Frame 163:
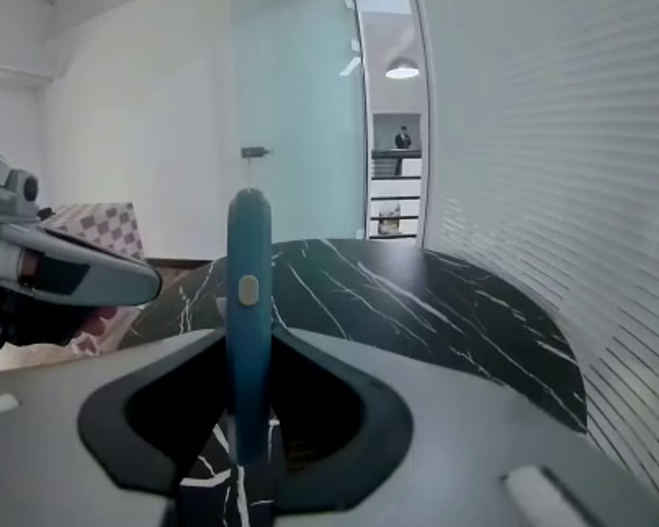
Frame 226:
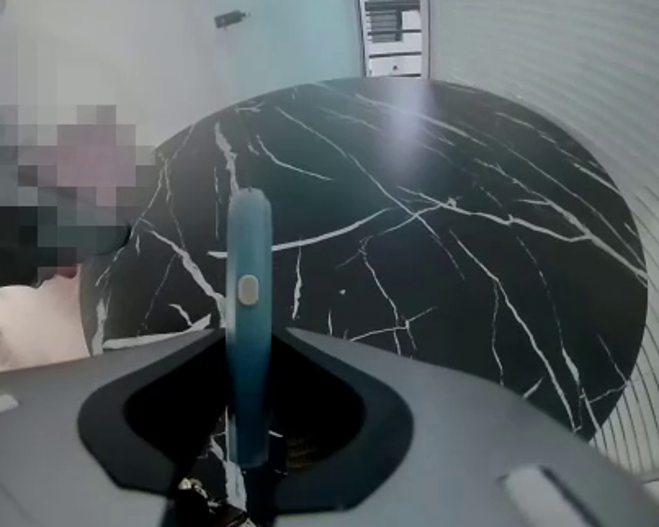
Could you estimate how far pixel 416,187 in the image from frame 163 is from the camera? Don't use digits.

eight feet

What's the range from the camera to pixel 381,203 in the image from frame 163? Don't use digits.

eight feet

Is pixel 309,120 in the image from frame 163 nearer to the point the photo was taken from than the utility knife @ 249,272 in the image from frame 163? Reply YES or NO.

NO

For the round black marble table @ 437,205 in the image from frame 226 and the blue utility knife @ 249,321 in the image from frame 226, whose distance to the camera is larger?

the round black marble table

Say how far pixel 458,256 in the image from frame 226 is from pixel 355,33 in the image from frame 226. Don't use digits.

six feet

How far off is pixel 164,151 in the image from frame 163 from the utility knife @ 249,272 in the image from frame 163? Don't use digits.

seven feet

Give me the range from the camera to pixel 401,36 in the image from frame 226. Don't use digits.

five feet

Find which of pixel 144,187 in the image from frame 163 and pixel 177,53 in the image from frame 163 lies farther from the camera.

pixel 144,187 in the image from frame 163

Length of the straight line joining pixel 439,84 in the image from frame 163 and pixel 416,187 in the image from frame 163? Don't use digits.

five feet

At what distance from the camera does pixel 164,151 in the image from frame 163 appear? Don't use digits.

five feet

